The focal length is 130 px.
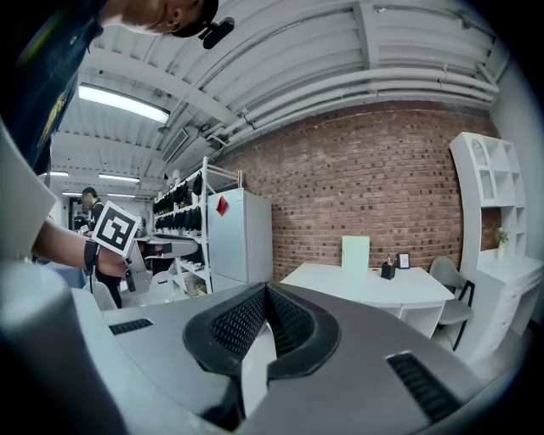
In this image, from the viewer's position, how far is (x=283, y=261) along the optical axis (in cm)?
153.7

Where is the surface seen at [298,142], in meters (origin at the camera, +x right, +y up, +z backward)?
(0.331, 0.950, -1.410)

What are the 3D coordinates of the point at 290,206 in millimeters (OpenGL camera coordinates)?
(220, 171, -1487)

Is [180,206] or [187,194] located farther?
[180,206]

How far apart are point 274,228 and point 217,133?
1600 millimetres

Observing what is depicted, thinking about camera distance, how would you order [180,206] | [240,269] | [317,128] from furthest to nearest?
[180,206], [317,128], [240,269]

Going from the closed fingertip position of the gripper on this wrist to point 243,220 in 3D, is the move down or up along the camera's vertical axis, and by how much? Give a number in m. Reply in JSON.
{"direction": "up", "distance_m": 0.056}

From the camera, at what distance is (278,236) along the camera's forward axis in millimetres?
1573

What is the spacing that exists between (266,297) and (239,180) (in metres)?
1.853

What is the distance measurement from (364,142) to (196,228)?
1.986 m

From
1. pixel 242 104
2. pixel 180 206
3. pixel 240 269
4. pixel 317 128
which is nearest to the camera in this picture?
pixel 240 269

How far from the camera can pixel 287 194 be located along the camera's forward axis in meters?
1.499

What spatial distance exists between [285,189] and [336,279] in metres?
1.089

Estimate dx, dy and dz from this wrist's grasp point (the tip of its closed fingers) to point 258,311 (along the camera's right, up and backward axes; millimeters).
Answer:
(-3, -18, 17)

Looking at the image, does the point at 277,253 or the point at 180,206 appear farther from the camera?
the point at 180,206

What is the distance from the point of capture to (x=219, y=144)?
1.953 meters

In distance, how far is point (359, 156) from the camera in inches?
42.57

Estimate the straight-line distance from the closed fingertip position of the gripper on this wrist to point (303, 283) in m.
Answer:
0.952

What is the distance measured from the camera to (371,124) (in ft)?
3.208

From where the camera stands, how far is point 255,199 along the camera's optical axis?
124.3 cm

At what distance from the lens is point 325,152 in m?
1.258

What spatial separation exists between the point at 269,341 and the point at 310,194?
1583 mm

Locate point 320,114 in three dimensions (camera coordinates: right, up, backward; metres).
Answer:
(0.588, 1.290, -1.255)

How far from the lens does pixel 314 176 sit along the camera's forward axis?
1335 millimetres

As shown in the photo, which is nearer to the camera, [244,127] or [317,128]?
[317,128]

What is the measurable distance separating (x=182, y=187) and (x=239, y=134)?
3.543 feet

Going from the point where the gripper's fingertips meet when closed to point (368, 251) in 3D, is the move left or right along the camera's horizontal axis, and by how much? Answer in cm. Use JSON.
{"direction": "right", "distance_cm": 82.2}
